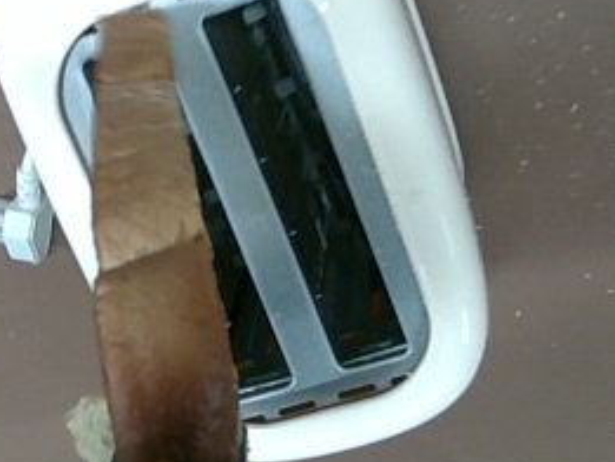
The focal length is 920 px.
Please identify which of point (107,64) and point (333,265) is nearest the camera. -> Point (107,64)
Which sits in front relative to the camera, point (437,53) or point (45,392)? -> Point (437,53)
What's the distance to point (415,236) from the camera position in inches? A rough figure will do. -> 12 inches
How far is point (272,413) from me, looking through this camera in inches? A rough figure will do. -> 13 inches
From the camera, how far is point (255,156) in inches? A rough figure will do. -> 12 inches
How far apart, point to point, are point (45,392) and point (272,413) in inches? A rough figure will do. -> 9 inches
